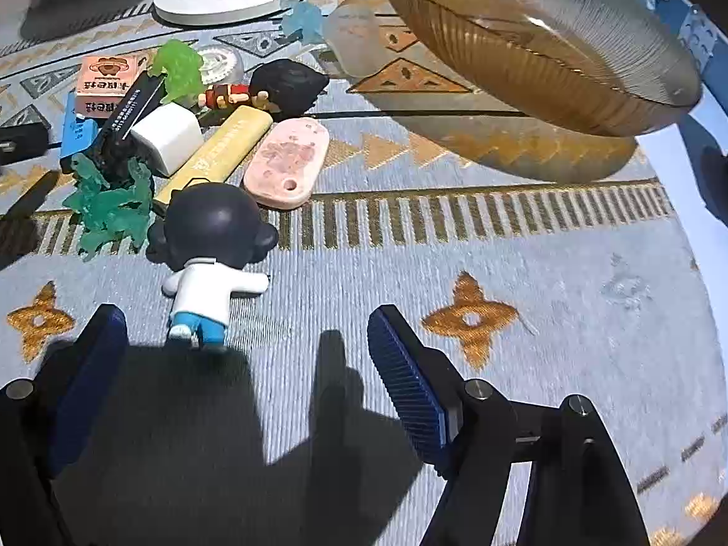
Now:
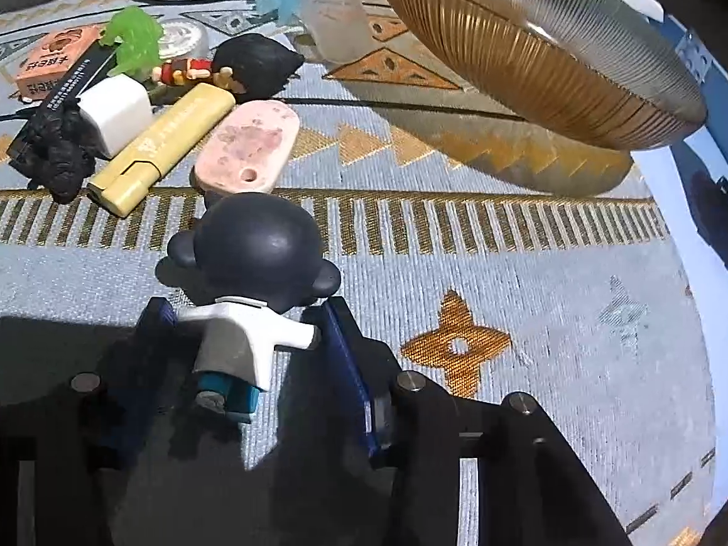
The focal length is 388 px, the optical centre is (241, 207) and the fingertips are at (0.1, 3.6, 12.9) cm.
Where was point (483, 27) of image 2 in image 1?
[479, 41]
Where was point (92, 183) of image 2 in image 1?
[156, 199]
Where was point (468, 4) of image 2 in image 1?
[466, 23]
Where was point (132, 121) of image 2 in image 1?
[187, 144]
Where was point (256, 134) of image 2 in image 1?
[293, 149]
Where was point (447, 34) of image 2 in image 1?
[451, 47]
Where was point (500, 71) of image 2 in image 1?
[500, 77]
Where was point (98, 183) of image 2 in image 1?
[162, 198]
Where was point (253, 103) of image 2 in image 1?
[288, 121]
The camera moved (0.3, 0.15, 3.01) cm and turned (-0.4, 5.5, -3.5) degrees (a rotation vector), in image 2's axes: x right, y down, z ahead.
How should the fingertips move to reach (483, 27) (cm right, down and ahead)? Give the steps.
Match in image 1: (479, 41)
Lens distortion: large, but it has little effect on this depth
Corrected for the turn = (479, 41) rotated by (0.4, -5.5, 3.5) degrees = (440, 60)
Parallax in x = 440 - 483 = -43 px
Pixels from centre = 440 - 241 = 199 px
Depth = (focal length * move right - pixels from centre * move ahead) / parallax = (388 * 0.3 - 199 * 3.01) / (-43) = (116.4 - 598.99) / (-43) = -482.59 / (-43) = 11.2 cm
Right of the camera ≈ 9.0 cm
Down from the camera ≈ -6.7 cm
From the fingertips = (right, down, depth) - fingertips = (9.0, -6.7, 11.2) - (0.1, 3.6, 12.9) = (8.9, -10.3, -1.7) cm
Between the fingers? no
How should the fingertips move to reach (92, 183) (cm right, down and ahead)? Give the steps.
Match in image 1: (156, 199)
Lens distortion: too large to triangulate
Depth ≈ 15.1 cm
Right of the camera ≈ -6.1 cm
Down from the camera ≈ -1.0 cm
From the fingertips = (right, down, depth) - fingertips = (-6.1, -1.0, 15.1) - (0.1, 3.6, 12.9) = (-6.2, -4.6, 2.2) cm
Between the fingers? no
